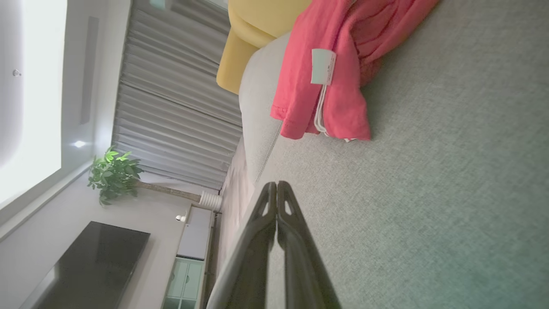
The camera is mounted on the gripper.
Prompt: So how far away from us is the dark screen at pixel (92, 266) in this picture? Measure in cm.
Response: 212 cm.

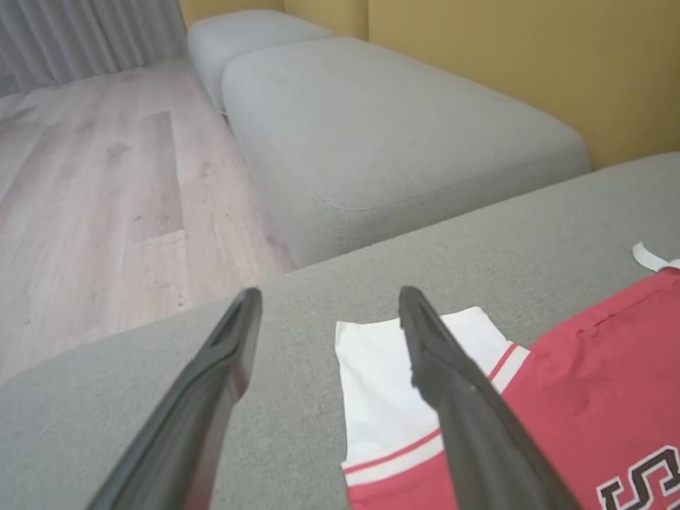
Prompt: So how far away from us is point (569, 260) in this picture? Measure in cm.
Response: 35 cm.

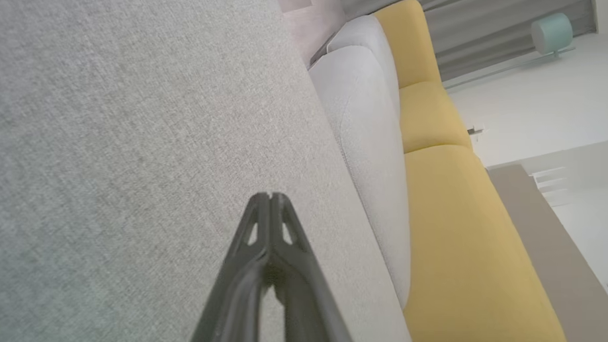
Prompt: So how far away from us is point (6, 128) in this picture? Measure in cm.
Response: 10 cm.

